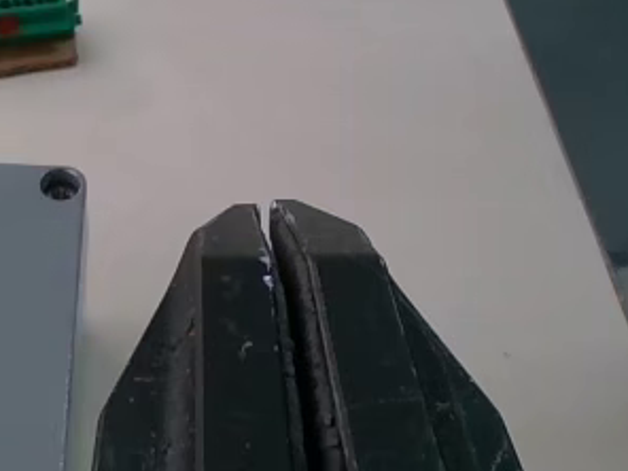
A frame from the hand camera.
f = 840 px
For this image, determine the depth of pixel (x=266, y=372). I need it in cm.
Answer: about 6.6 centimeters
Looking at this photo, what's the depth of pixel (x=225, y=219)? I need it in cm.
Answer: about 9.0 centimeters
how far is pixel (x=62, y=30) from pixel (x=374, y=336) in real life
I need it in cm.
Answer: about 17.5 centimeters
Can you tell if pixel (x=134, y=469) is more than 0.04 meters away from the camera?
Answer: yep
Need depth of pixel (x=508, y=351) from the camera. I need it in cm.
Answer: about 19.8 centimeters
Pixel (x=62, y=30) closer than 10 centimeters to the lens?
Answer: nope
